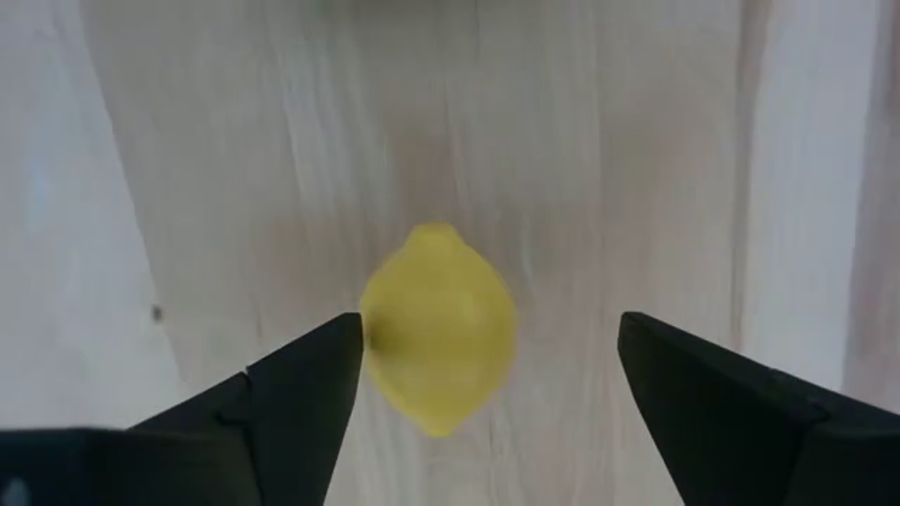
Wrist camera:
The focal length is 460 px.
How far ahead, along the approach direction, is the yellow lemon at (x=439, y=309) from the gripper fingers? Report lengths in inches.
0.3 inches more.
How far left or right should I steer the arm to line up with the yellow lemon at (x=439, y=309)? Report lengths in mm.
For the yellow lemon at (x=439, y=309): 14 millimetres to the left.
